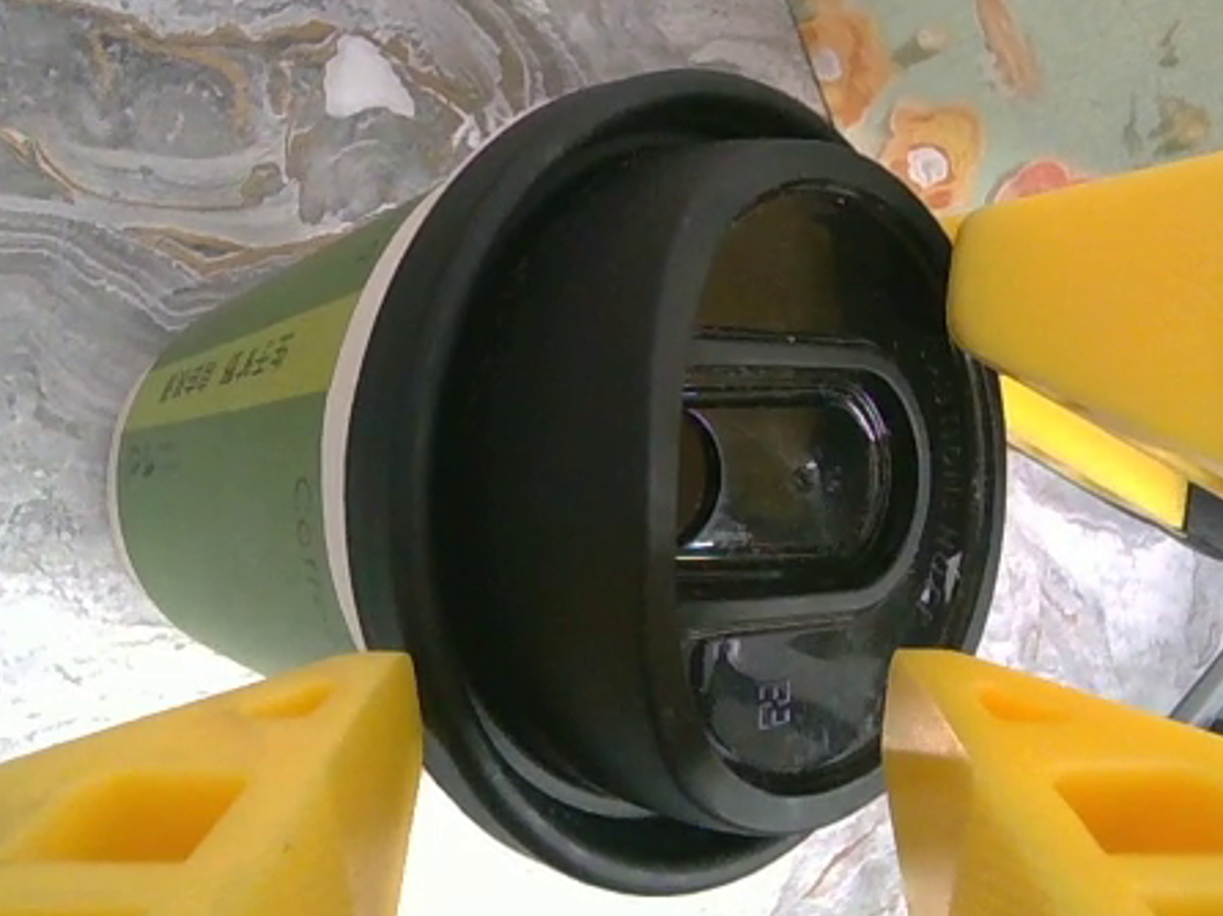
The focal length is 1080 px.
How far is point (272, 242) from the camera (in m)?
0.209
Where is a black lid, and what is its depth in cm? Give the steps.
Position in the image: (747, 412)
Endpoints: (464, 801), (871, 163)
Size in the image = √((871 - 464)² + (801 - 163)²) = 757 px
Actual size ≈ 7.4 cm
Depth = focal length × actual size / size in the image = 1080 × 7.4 / 757 = 10.6 cm
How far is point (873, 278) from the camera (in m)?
0.120
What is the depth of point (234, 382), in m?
0.142
